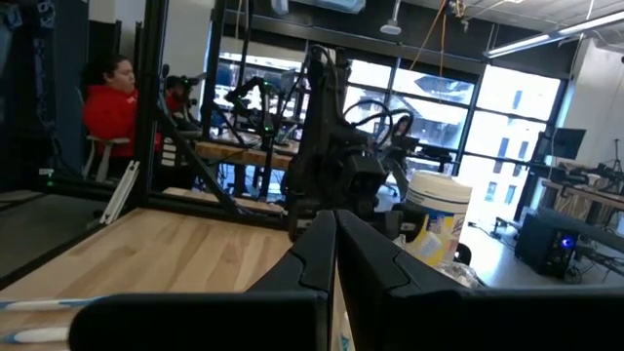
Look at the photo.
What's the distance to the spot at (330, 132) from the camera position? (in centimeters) 45.8 centimeters
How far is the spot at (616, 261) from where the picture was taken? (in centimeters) 266.1 centimeters
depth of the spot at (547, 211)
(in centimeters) 314.7 centimeters
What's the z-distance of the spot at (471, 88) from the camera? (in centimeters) 439.9 centimeters
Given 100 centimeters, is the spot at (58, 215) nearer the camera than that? yes
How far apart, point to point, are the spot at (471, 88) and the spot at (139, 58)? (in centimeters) 465.2 centimeters
